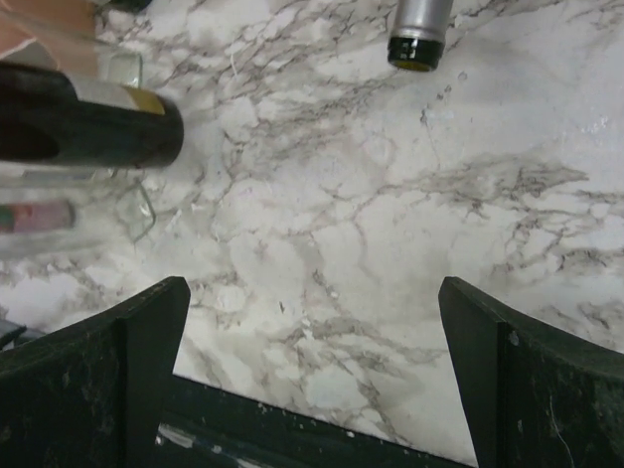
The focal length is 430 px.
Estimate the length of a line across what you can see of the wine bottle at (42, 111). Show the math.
True size ~ 6.8 cm
Endpoints: (36, 163), (48, 71)
Size in pixels = sqrt((48 - 36)**2 + (163 - 71)**2) = 93 px
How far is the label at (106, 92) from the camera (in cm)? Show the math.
True size ~ 7.8 cm
Endpoints: (72, 86), (162, 104)
Size in pixels = sqrt((162 - 72)**2 + (104 - 86)**2) = 92 px
Distance from the camera = focal length * true size / size in pixels = 430 * 7.8 / 92 = 36.5 cm
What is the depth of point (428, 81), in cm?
29.8
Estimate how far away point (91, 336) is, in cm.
9.2
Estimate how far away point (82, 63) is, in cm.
43.4
